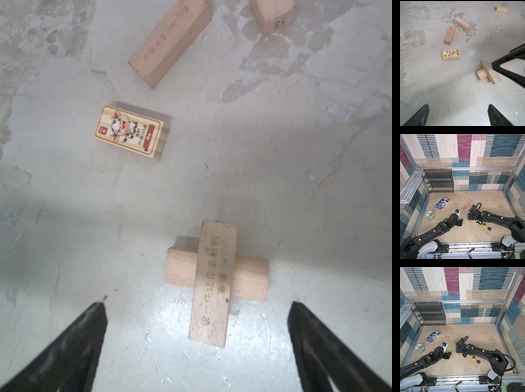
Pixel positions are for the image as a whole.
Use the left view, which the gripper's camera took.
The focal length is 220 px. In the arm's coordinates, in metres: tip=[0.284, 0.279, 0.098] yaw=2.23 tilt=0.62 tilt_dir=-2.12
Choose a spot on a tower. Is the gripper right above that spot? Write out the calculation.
Tower: at (215, 271)
Spot straight below the gripper: (215, 283)
Offset right in the picture ~ 0.001 m
Offset up in the picture ~ 0.007 m
Picture right, in the arm's axes = (cos(yaw), sin(yaw)) = (cos(2.23), sin(2.23)) = (-0.612, 0.790)
Picture up, in the arm's axes = (-sin(yaw), cos(yaw)) = (-0.790, -0.612)
Move = offset right * picture right + offset up * picture up = 0.001 * (-0.612, 0.790) + 0.007 * (-0.790, -0.612) = (-0.006, -0.003) m
Goal = tip + move = (0.284, 0.279) + (-0.006, -0.003) = (0.278, 0.276) m
Distance to move = sqrt((-0.006)**2 + (-0.003)**2) = 0.007 m
Lined up (within 0.02 m)? 0.007 < 0.02, so yes
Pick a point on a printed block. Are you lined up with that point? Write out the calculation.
Printed block: at (130, 131)
Spot straight below the gripper: (215, 283)
Offset right in the picture ~ -0.071 m
Offset up in the picture ~ 0.107 m
Picture right, in the arm's axes = (cos(yaw), sin(yaw)) = (cos(2.23), sin(2.23)) = (-0.612, 0.790)
Picture up, in the arm's axes = (-sin(yaw), cos(yaw)) = (-0.790, -0.612)
Move = offset right * picture right + offset up * picture up = -0.071 * (-0.612, 0.790) + 0.107 * (-0.790, -0.612) = (-0.041, -0.122) m
Goal = tip + move = (0.284, 0.279) + (-0.041, -0.122) = (0.243, 0.157) m
Distance to move = sqrt((-0.041)**2 + (-0.122)**2) = 0.129 m
Lined up (within 0.02 m)? 0.129 >= 0.02, so no
